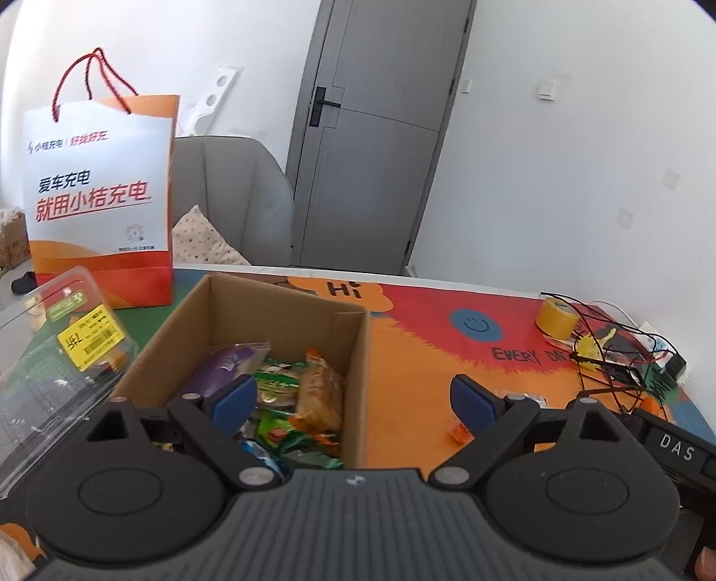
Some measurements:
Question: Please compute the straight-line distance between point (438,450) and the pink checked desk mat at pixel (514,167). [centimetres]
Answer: Pink checked desk mat not visible

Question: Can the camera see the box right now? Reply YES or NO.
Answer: YES

